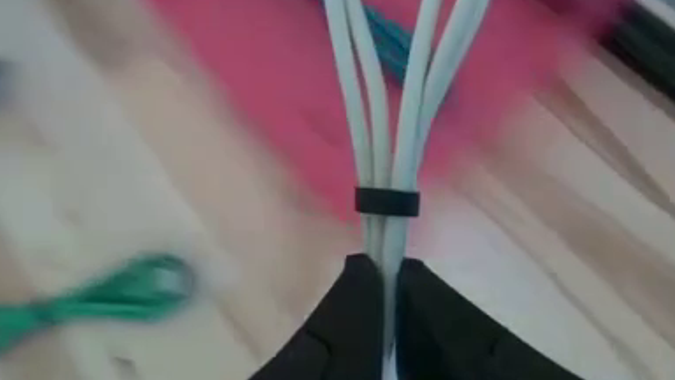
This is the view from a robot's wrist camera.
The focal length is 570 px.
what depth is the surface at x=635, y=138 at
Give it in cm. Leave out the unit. 29.1
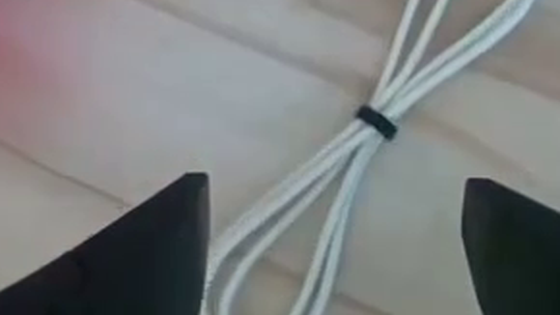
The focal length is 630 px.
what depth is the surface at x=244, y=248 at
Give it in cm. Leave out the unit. 20.0
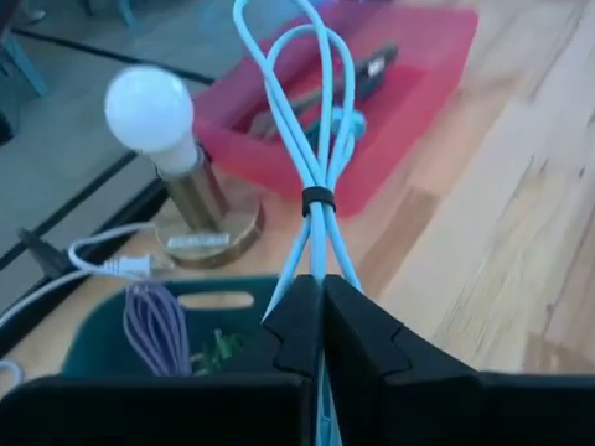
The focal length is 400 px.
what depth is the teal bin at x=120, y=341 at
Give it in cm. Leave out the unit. 23.5
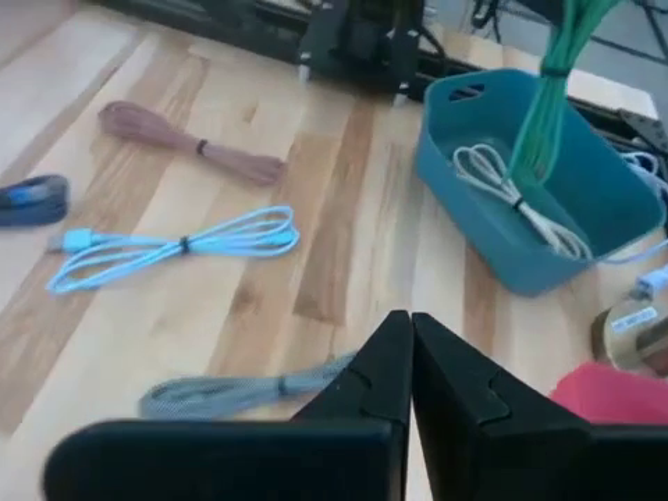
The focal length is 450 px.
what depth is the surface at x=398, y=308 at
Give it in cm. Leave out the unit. 35.0
